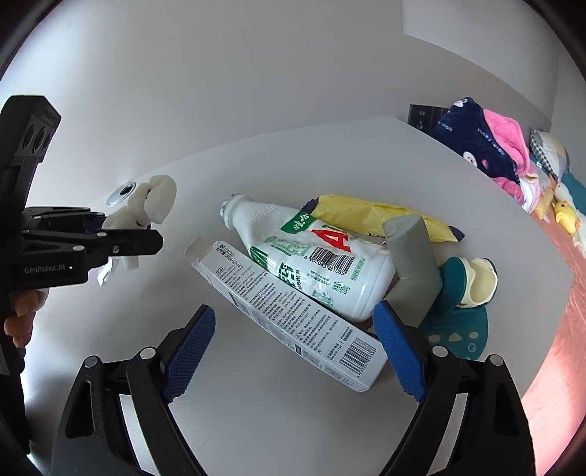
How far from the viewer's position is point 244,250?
196mm

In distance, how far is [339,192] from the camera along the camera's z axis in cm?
24.0

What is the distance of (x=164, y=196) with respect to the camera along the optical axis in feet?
0.41

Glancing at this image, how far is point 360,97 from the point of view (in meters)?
0.36

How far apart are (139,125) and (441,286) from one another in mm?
432

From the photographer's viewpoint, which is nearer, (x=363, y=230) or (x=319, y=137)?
(x=363, y=230)

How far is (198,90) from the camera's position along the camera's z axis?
10.45 inches

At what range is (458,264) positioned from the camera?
114 mm

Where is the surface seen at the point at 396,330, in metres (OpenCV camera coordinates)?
(0.044, 0.036, 0.084)

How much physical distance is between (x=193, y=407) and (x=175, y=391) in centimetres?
7.4

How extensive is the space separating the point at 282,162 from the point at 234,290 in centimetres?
21.2

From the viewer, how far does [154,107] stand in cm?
25.1

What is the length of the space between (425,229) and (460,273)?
0.04 metres

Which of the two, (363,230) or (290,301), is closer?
(290,301)

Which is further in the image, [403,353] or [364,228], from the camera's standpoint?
[364,228]

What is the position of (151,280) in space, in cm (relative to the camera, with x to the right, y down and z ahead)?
(-13.5, 3.2, 18.2)

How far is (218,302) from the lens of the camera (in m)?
0.17

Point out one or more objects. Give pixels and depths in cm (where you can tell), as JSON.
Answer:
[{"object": "long white carton", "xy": [289, 315], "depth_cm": 12.5}, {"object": "grey block", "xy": [414, 264], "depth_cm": 11.2}, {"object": "teal tape dispenser", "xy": [462, 304], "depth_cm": 11.6}, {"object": "white milk bottle", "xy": [304, 256], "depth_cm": 14.0}, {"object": "pink bed", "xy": [574, 294]}, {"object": "yellow wrapper", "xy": [374, 216], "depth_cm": 18.2}]
